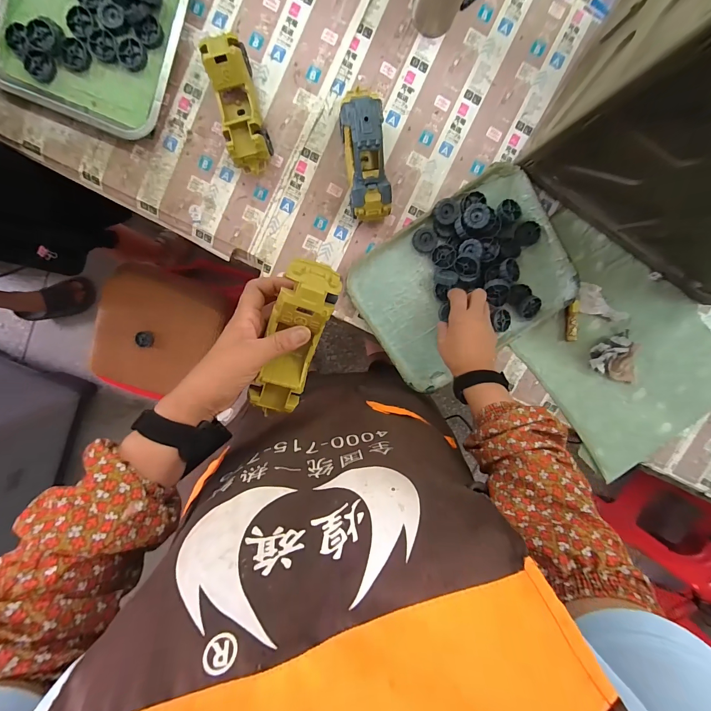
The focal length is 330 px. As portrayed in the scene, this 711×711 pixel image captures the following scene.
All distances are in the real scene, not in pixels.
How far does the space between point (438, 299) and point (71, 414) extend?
1.312 metres

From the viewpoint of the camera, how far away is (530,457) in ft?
1.210

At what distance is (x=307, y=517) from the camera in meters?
0.245

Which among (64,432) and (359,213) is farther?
(64,432)

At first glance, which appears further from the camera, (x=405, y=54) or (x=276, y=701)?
(x=405, y=54)

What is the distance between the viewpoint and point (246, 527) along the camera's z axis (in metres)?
0.228

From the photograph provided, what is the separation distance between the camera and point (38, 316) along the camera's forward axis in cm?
126.5

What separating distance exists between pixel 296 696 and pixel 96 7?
2.672 ft

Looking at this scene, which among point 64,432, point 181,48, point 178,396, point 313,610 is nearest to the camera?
point 313,610

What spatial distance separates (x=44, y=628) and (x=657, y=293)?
87.1cm

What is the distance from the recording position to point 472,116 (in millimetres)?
516

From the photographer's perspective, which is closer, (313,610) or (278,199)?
(313,610)

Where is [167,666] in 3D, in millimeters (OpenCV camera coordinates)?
(-88, 145, 160)

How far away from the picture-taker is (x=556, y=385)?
0.615 meters

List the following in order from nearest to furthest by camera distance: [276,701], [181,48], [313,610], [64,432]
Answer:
[276,701]
[313,610]
[181,48]
[64,432]

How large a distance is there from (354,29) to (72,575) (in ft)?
2.374

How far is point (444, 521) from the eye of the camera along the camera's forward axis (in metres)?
0.224

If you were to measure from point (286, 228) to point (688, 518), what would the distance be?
1786 mm

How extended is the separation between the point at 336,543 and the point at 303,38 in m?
0.659

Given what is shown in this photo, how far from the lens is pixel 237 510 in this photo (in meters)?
0.241

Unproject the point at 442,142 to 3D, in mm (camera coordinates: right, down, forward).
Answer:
(140, -342, 524)

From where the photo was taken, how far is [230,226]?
1.763 ft

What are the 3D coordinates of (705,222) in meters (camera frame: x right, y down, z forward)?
(0.446, -0.170, 0.417)
